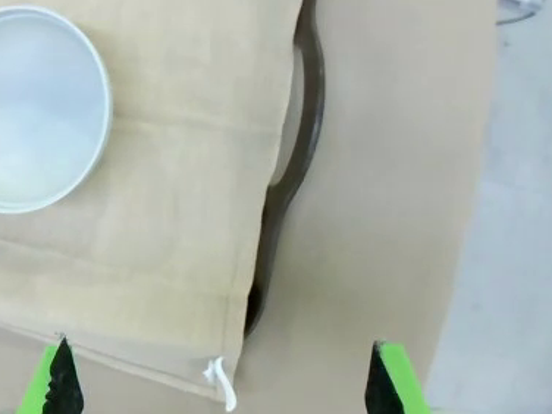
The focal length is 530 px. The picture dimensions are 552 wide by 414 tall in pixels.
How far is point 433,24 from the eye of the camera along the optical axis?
0.32 m

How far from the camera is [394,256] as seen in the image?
337 millimetres

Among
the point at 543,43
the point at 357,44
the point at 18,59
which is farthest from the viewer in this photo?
the point at 543,43

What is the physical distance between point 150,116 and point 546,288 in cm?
130.5

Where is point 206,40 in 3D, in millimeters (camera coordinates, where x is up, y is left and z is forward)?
(100, 40, 305)

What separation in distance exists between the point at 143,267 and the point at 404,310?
170 mm

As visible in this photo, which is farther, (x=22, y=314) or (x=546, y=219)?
(x=546, y=219)

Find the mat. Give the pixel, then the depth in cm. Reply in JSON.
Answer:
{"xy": [168, 5], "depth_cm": 30.2}

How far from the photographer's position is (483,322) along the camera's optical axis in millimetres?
1296

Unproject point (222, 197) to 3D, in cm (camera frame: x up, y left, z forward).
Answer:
(0.6, 3.2, 31.4)

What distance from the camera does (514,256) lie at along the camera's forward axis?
1.28 meters

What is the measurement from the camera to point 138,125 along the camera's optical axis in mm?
309

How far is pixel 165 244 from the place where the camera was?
1.031ft

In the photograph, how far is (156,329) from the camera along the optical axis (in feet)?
1.00

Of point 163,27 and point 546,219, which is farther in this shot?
point 546,219

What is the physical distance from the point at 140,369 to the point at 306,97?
205 mm

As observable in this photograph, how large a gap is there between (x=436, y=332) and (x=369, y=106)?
156mm

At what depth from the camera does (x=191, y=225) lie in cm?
31.4
